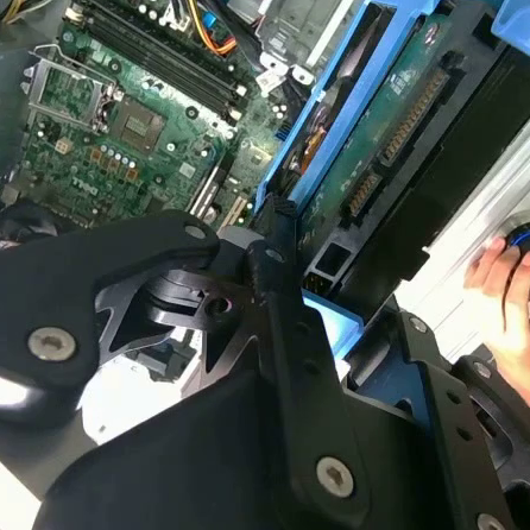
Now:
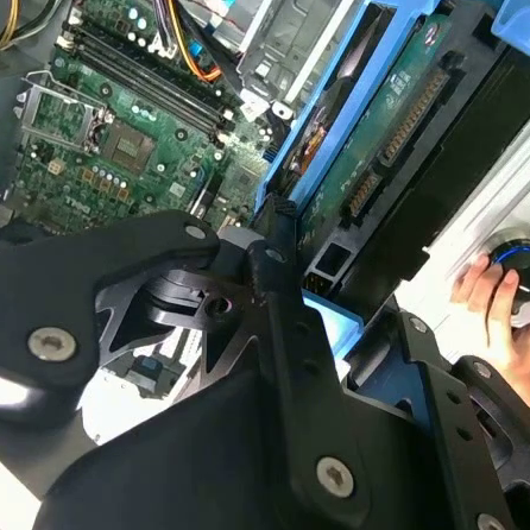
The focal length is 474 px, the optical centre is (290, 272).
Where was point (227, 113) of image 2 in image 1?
[240, 89]
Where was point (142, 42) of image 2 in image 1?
[153, 14]
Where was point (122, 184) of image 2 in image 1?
[131, 165]
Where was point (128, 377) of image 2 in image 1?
[139, 359]
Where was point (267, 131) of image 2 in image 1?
[281, 108]
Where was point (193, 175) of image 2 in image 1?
[204, 154]
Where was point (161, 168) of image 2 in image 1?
[171, 147]
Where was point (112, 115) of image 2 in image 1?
[121, 92]
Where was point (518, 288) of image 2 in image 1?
out of view
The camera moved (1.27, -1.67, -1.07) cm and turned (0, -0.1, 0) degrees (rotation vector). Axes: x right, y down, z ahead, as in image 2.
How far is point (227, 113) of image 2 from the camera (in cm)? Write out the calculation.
Match in image 1: (240, 89)
Lens distortion: small
Corrected for the turn = (240, 89) rotated by (0, 0.1, 0) degrees = (241, 89)
Disparity in y = 89 - 113 = -24 px
Pixels from centre = 89 - 272 = -183 px
Depth = (focal length · move down - pixels from centre · move ahead) / disparity = (474 · (-1.67) - (-183) · (-1.07)) / (-24) = (-791.58 - 195.81) / (-24) = -987.39 / (-24) = 41.1 cm
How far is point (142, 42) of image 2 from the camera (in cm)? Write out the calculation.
Match in image 1: (153, 14)
Lens distortion: small
Corrected for the turn = (153, 14) rotated by (0, 0.1, 0) degrees = (154, 14)
Disparity in y = 14 - 42 = -28 px
Pixels from centre = 14 - 272 = -258 px
Depth = (focal length · move down - pixels from centre · move ahead) / disparity = (474 · (-1.67) - (-258) · (-1.07)) / (-28) = (-791.58 - 276.06) / (-28) = -1067.64 / (-28) = 38.1 cm
